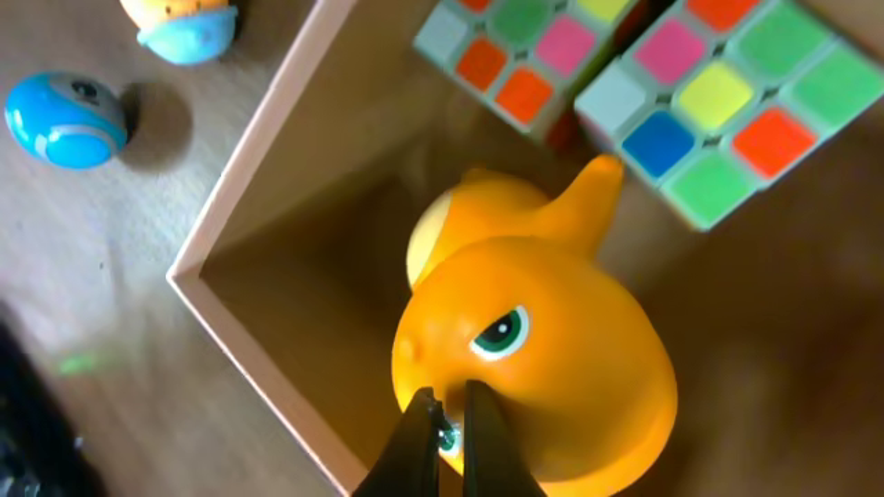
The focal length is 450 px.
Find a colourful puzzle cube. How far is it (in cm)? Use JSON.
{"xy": [738, 84], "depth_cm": 12.5}
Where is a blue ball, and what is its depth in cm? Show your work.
Position in the image: (65, 119)
Opposite edges: (65, 73), (65, 166)
Apparent size = 166 - 73 = 93 px
True size ≈ 5.6 cm
Distance from the camera = focal length · true size / apparent size = 450 · 5.6 / 93 = 27.1 cm
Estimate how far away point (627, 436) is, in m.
0.092
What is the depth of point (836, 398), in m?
0.168
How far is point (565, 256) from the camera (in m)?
0.104
